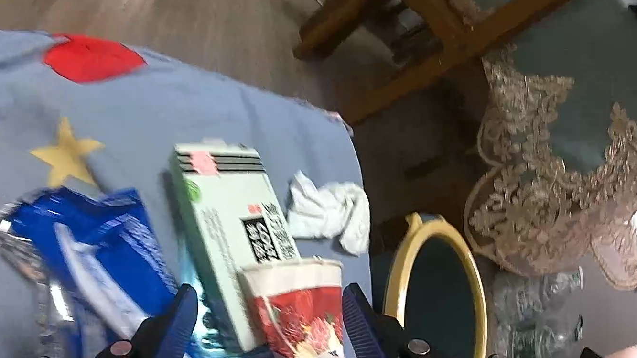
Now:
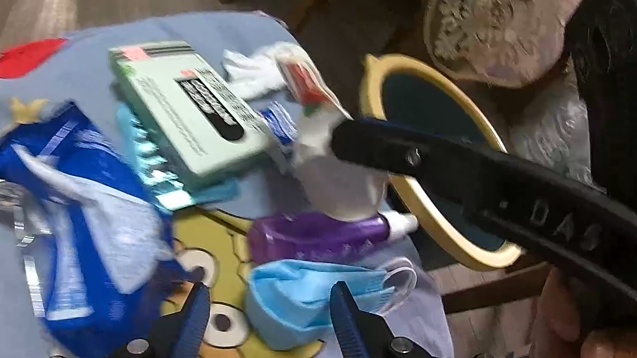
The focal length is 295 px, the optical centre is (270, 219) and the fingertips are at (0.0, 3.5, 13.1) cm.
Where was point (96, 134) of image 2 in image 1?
[148, 233]
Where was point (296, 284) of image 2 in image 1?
out of view
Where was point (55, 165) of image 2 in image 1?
[94, 254]
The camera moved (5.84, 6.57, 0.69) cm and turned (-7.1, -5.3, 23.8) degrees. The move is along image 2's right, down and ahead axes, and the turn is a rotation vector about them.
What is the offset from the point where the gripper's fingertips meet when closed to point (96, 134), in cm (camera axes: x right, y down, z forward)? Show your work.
Match in image 1: (148, 233)
Lens distortion: too large to triangulate
Estimated depth ~ 15.5 cm
Right of the camera ~ -10.8 cm
Down from the camera ~ -5.3 cm
From the fingertips = (right, down, depth) - fingertips = (-10.8, -5.3, 15.5) - (0.0, 3.5, 13.1) = (-10.8, -8.8, 2.4) cm
Between the fingers? no
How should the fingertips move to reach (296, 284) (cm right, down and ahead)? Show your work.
Match in image 1: out of view, so can't triangulate
Estimated depth ~ 13.5 cm
Right of the camera = (x - centre x) * depth / focal length = (296 - 270) * 13.5 / 295 = 1.2 cm
Down from the camera = (y - centre y) * depth / focal length = (284 - 219) * 13.5 / 295 = 3.0 cm
From the fingertips = (right, down, depth) - fingertips = (1.2, 3.0, 13.5) - (0.0, 3.5, 13.1) = (1.2, -0.5, 0.4) cm
Between the fingers? maybe
